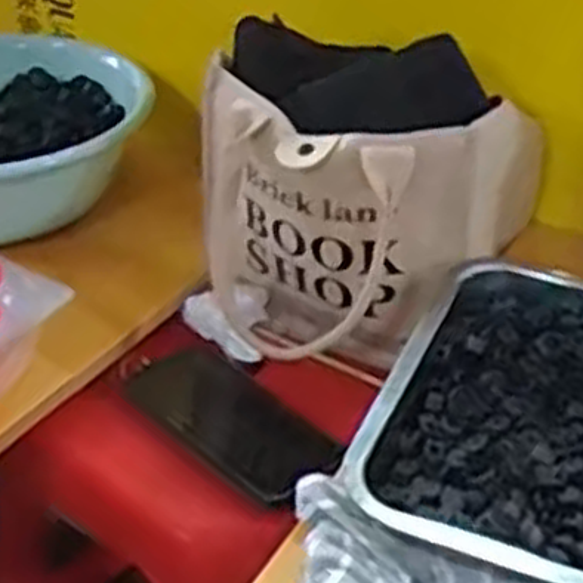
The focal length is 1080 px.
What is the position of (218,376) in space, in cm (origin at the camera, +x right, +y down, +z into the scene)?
(-5.8, 6.6, 85.1)

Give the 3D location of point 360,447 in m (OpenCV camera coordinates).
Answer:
(0.036, 0.082, 0.586)

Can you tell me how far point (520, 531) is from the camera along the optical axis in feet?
1.837

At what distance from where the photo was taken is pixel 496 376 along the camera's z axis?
0.654m

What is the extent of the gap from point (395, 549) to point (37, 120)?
0.520m

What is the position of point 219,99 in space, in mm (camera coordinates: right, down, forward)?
(-50, -133, 736)

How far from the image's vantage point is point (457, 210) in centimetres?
70.9

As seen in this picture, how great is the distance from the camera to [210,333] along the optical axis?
32.37 inches

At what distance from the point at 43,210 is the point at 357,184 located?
29.9 cm

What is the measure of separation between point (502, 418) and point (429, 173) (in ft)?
0.521

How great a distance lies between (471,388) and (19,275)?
13.68 inches

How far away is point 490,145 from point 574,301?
0.115 metres

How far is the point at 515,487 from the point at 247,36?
0.387 meters

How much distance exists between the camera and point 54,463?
2.523ft

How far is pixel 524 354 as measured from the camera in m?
0.668

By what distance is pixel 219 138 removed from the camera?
2.417 ft

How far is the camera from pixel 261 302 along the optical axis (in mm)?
838

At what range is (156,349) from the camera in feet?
2.663

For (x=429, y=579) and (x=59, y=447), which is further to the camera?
(x=59, y=447)

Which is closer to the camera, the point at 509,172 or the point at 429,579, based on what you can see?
the point at 429,579
